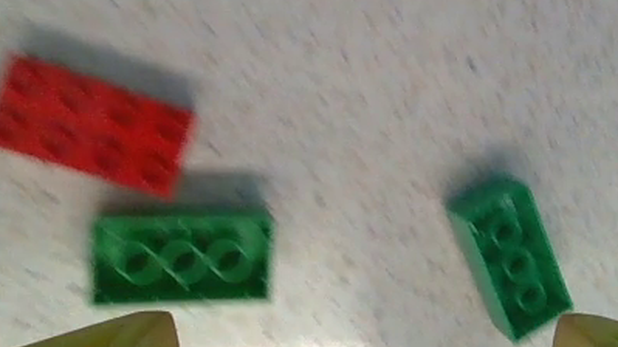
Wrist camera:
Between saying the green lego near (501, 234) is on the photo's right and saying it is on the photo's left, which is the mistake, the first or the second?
The second

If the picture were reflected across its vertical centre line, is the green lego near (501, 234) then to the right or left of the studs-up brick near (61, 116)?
Left

